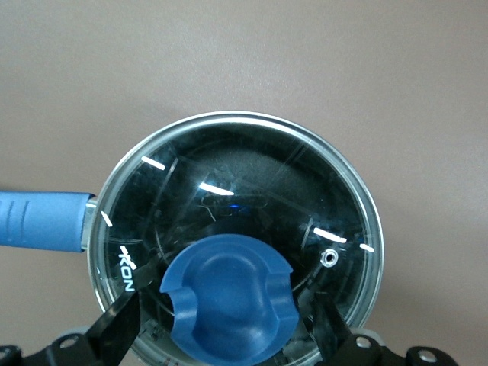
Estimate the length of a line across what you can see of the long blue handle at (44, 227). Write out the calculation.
Real size ≈ 3.5 cm
Opposite edges: (44, 249), (46, 192)
Apparent size = sqrt((46 - 44)^2 + (249 - 192)^2) = 57 px
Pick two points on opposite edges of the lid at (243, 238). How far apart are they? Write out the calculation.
Real size ≈ 16.9 cm
Opposite edges: (91, 238), (381, 238)
Apparent size = 381 - 91 = 290 px
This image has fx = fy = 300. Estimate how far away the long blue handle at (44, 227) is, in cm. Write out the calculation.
Distance = focal length * real size / apparent size = 300 * 3.5 / 57 = 18.4 cm
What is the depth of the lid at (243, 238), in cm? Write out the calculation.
Distance = focal length * real size / apparent size = 300 * 16.9 / 290 = 17.5 cm
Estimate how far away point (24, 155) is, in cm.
25.2
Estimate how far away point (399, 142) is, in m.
0.25
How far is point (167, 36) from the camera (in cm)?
23.8
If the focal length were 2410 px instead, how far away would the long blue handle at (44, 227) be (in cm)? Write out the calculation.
Distance = focal length * real size / apparent size = 2410 * 3.5 / 57 = 148.0 cm
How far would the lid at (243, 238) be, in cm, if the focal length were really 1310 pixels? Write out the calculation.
Distance = focal length * real size / apparent size = 1310 * 16.9 / 290 = 76.3 cm
